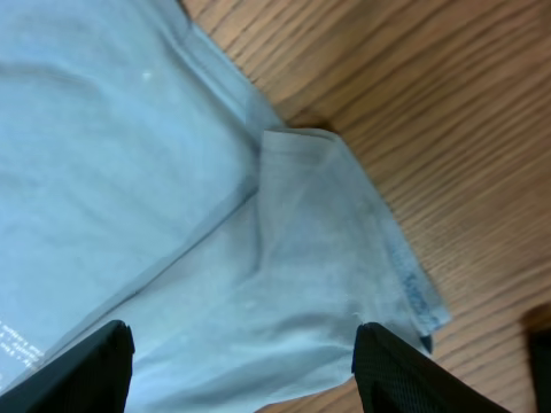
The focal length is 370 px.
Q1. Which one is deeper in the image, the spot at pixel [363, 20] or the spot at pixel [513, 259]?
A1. The spot at pixel [513, 259]

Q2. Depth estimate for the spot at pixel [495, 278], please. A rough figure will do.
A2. 9 inches

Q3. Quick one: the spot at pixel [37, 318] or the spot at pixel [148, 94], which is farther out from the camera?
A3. The spot at pixel [37, 318]

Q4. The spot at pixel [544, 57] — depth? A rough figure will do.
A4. 7 inches

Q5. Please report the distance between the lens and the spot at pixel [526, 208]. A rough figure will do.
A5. 8 inches

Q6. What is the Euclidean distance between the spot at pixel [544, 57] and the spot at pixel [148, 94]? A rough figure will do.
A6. 7 inches

